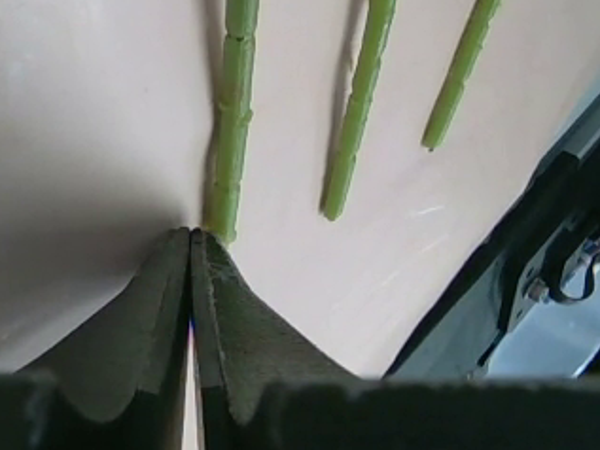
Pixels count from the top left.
Prompt: What's the camera's distance to pixel x=337, y=335? Answer in a sentence.
Response: Pixel x=337, y=335 appears at a camera distance of 10.0 inches.

Prompt: How far are pixel x=214, y=76 and pixel x=48, y=241 from each other? Answer in a sentence.
Response: The distance from pixel x=214, y=76 to pixel x=48, y=241 is 1.7 inches.

Prompt: Which is closest to the camera between pixel x=294, y=311 and pixel x=97, y=210? Answer in a sentence.
Response: Of pixel x=294, y=311 and pixel x=97, y=210, the camera is closer to pixel x=97, y=210.

Prompt: What is the depth value of pixel x=141, y=112? Answer in a sentence.
Response: The photo places pixel x=141, y=112 at a depth of 4.9 inches.

Prompt: What's the straight distance from pixel x=294, y=311 over to pixel x=97, y=210? Answer in a sentence.
Response: The distance from pixel x=294, y=311 to pixel x=97, y=210 is 3.8 inches.

Prompt: Looking at this photo, what's the depth of pixel x=48, y=241? Answer in a sentence.
Response: Measured from the camera, pixel x=48, y=241 is 4.9 inches away.

